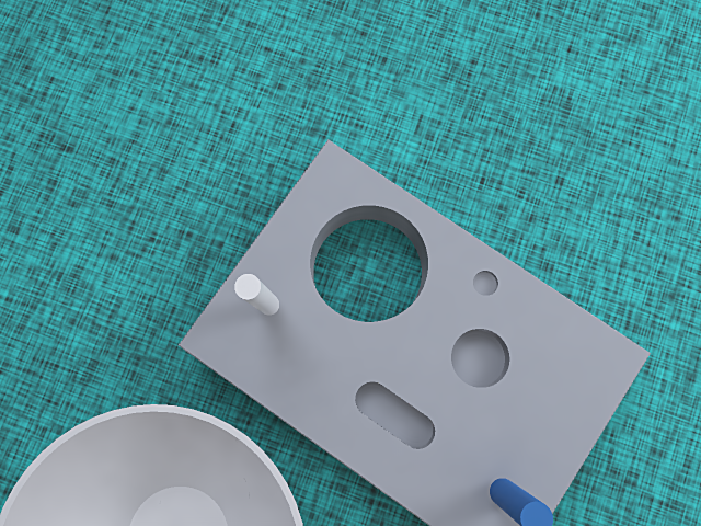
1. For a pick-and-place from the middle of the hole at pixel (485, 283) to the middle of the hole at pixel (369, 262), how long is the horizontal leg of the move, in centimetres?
5.2
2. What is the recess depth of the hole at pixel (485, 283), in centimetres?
0.3
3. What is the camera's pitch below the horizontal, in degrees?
81
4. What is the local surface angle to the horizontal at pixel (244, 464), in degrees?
53
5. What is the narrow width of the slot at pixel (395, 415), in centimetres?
1.5
